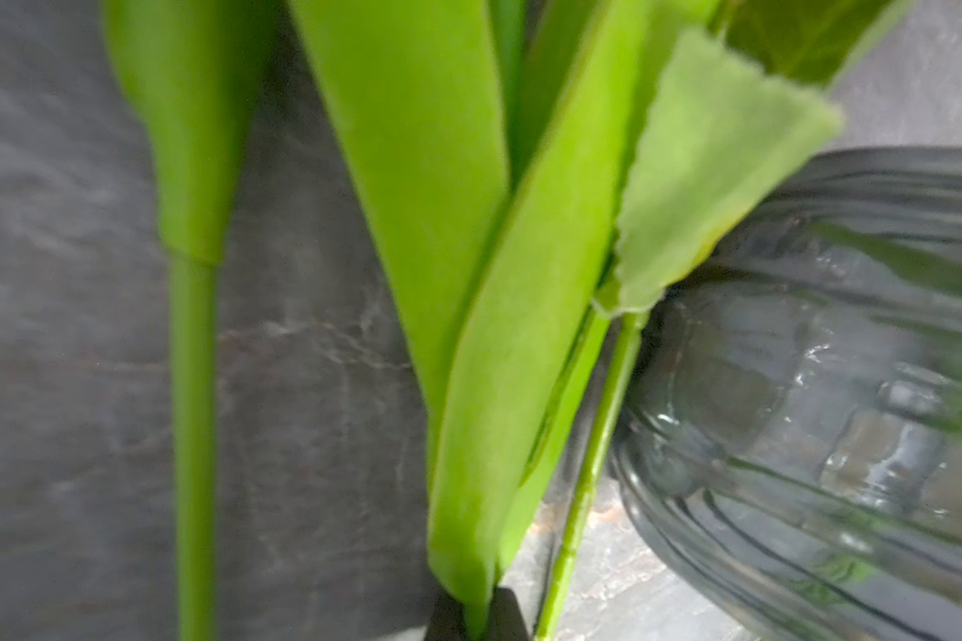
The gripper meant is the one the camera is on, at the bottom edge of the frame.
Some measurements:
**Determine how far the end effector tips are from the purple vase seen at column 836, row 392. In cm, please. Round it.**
8 centimetres

